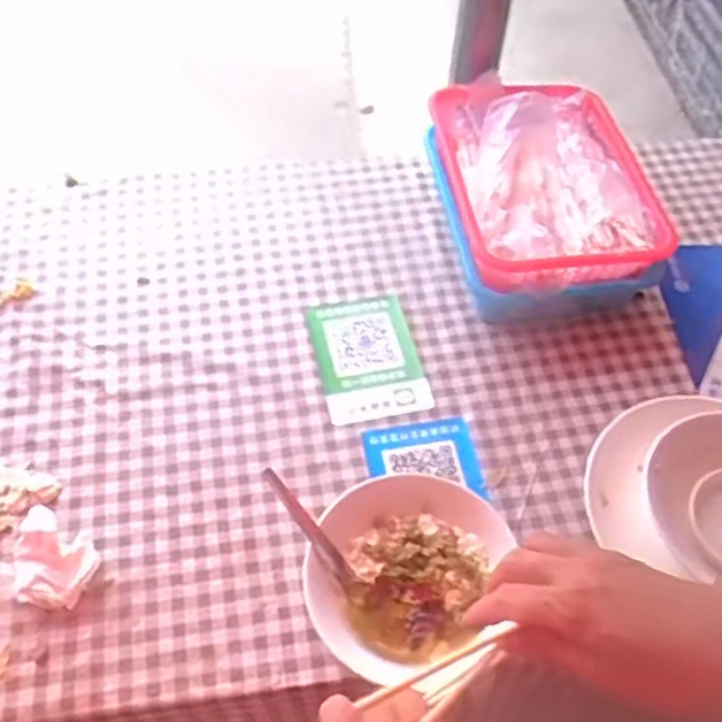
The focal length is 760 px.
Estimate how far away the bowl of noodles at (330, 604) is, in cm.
60.0
